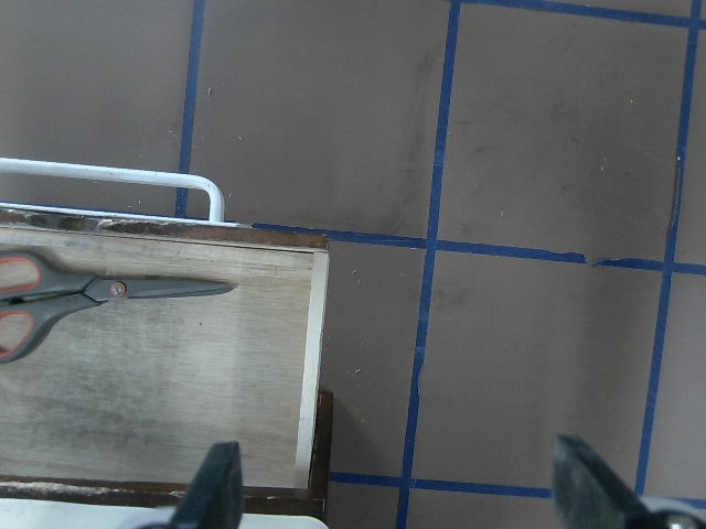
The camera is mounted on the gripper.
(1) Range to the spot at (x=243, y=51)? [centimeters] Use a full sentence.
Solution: Relative to the camera, the spot at (x=243, y=51) sits at a depth of 48.7 cm.
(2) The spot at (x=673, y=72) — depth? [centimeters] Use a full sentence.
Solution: The distance between the camera and the spot at (x=673, y=72) comes out to 49.9 cm.
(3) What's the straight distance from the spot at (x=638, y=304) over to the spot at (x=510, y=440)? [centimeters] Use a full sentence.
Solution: Going straight from the spot at (x=638, y=304) to the spot at (x=510, y=440) covers 18.6 cm.
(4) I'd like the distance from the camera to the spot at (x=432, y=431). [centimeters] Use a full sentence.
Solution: The estimated depth of the spot at (x=432, y=431) from the camera is 51.0 cm.
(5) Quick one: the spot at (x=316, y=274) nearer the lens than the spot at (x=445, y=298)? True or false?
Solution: True.
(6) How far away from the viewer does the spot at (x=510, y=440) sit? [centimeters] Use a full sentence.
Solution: Along the camera's viewing axis, the spot at (x=510, y=440) is 51.3 cm out.
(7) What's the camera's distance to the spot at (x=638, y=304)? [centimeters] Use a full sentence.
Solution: In camera coordinates, the spot at (x=638, y=304) has a depth of 50.9 cm.
